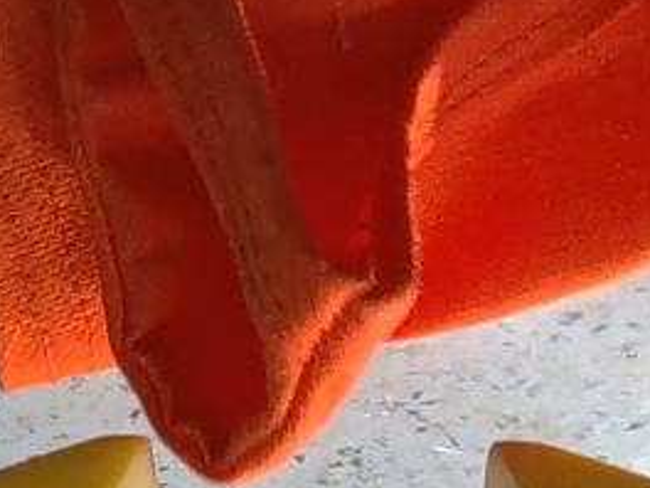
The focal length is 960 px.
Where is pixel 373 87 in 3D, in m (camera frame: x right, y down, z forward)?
(0.007, -0.023, 0.137)

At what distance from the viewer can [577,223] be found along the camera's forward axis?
0.153 m

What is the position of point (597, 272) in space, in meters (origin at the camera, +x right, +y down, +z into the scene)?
(0.043, 0.004, 0.155)

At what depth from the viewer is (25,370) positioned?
0.150 meters

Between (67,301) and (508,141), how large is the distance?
0.073 meters

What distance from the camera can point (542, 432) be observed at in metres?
0.216

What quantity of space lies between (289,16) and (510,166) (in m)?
0.045

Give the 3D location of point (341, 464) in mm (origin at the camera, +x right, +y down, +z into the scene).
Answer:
(3, 45, 205)

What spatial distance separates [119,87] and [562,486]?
0.077m

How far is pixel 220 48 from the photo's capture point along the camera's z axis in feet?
0.346

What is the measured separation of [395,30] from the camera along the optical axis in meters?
0.136

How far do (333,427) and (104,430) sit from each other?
0.150 feet

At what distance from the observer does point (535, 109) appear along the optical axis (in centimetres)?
14.9

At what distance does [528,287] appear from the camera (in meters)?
0.159

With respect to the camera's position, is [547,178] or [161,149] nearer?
[161,149]

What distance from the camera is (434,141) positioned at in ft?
0.480

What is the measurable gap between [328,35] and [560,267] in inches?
2.15

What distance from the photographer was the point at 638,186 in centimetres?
14.9
